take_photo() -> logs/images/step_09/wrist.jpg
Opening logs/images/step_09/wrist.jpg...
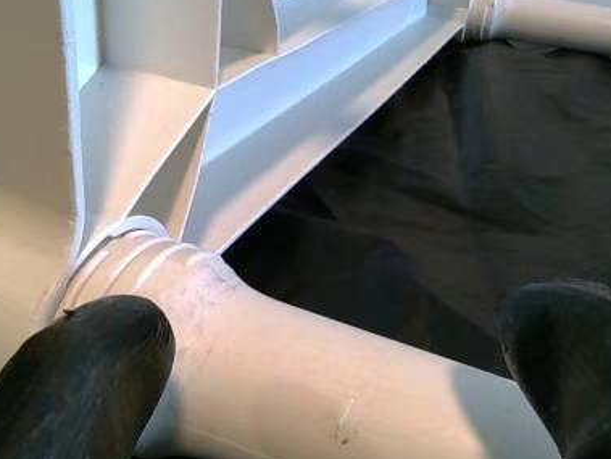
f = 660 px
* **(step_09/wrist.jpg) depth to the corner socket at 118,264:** 13 cm
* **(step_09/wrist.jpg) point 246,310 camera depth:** 13 cm
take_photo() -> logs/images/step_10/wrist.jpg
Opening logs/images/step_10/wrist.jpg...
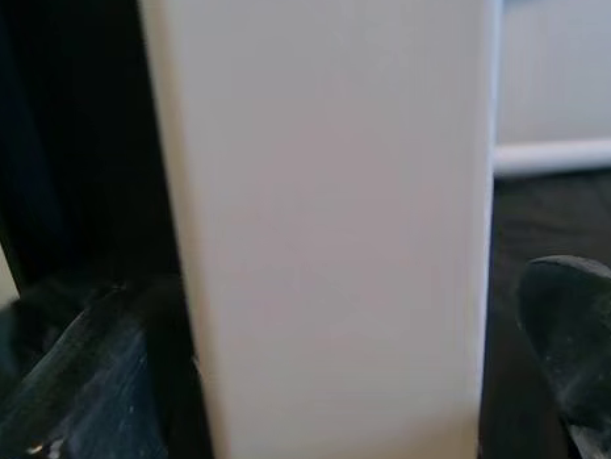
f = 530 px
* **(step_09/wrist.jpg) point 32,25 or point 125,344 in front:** point 125,344
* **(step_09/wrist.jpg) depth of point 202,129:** 18 cm
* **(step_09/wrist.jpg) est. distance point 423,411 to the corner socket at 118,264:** 7 cm
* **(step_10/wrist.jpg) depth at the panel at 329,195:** 7 cm
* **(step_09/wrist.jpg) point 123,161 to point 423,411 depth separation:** 4 cm
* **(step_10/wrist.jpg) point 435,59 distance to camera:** 6 cm
